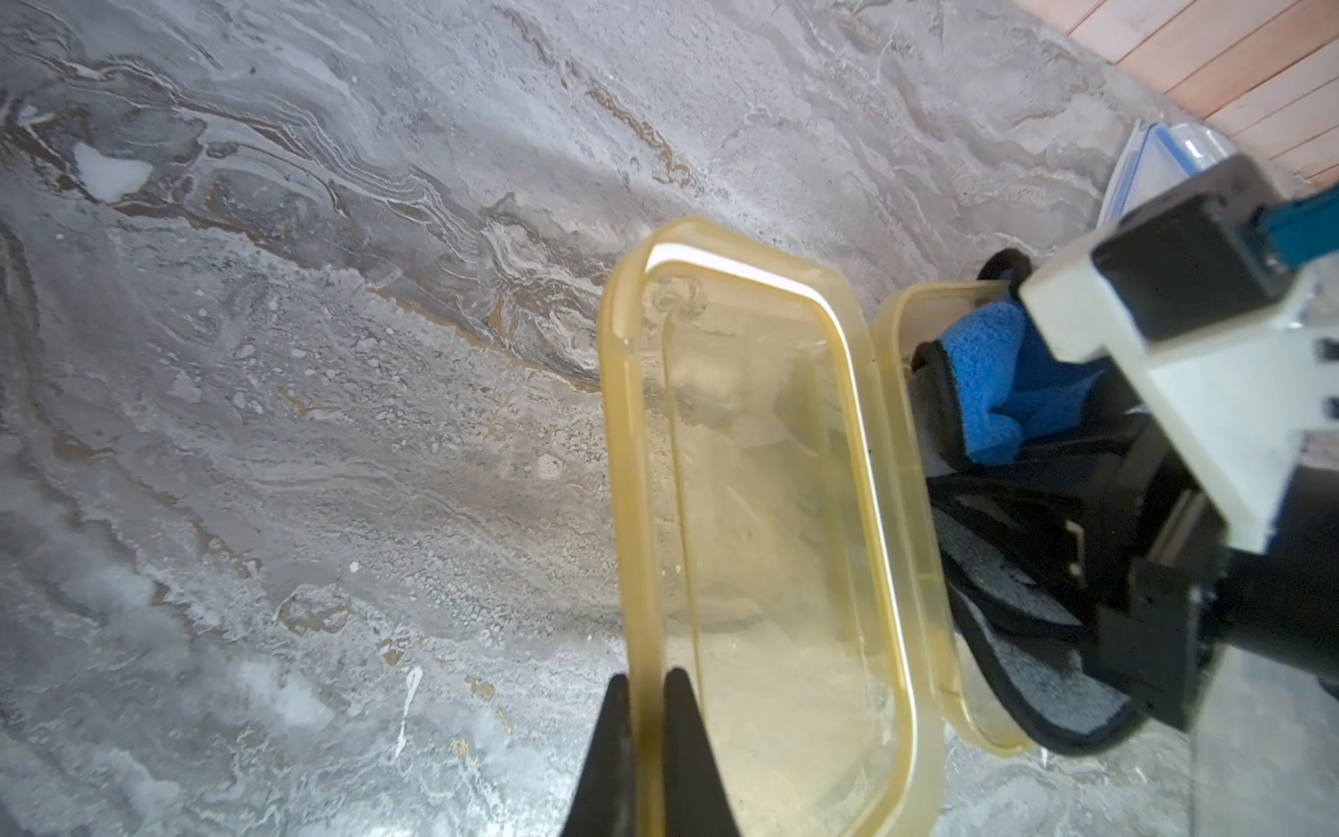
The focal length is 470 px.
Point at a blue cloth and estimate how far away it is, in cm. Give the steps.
Location: (1020, 393)
Edge pixels: (981, 308), (1050, 434)
Span in pixels = sqrt((1050 - 981)^2 + (434 - 308)^2) = 144 px
Actual span ≈ 5.0 cm
Depth = focal length * actual span / span in pixels = 470 * 5.0 / 144 = 16.3 cm
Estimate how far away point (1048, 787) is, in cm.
25.4
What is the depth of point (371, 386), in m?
0.180
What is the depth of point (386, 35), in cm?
20.1
